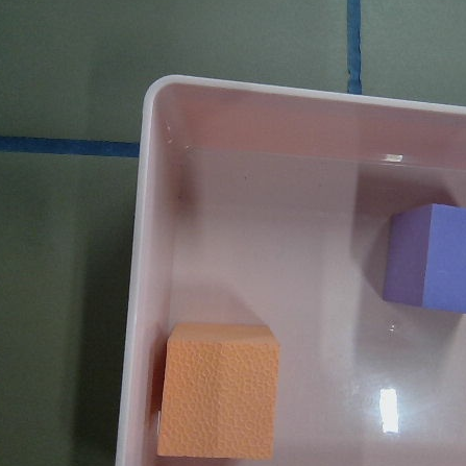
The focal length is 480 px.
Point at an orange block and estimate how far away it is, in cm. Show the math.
Position in the image: (220, 384)
Edges: (164, 387), (275, 394)
Apparent size = √((275 − 164)² + (394 − 387)²) = 111 px
Actual size ≈ 5.9 cm
Depth = focal length × actual size ÷ apparent size = 480 × 5.9 ÷ 111 = 25.5 cm
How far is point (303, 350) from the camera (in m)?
0.327
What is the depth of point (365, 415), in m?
0.329
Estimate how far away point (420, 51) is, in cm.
35.6
